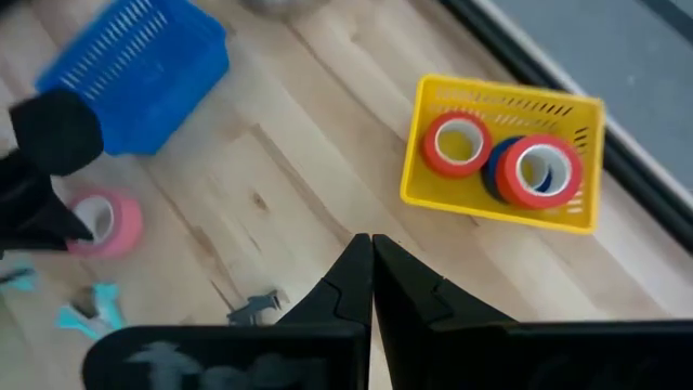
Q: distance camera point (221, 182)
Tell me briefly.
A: 0.355 m.
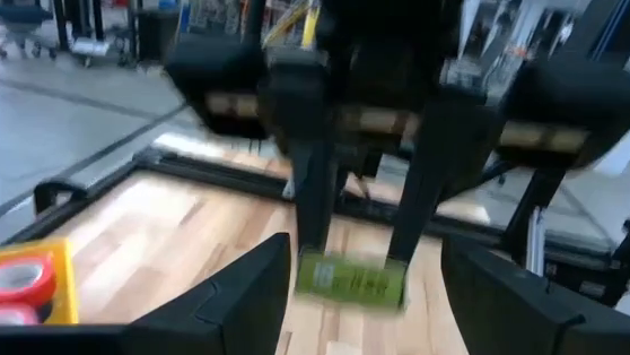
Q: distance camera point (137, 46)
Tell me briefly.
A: 4.007 m.
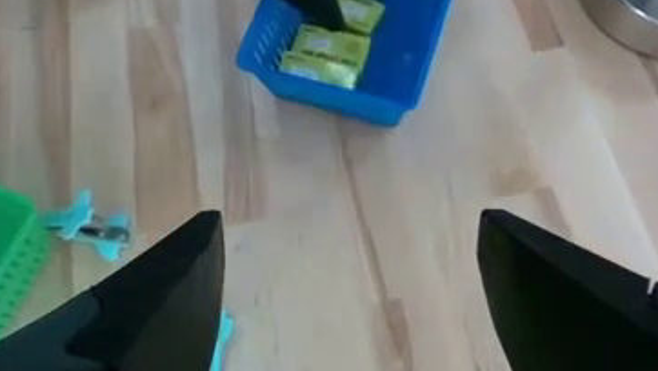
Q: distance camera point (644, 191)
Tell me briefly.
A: 0.369 m.
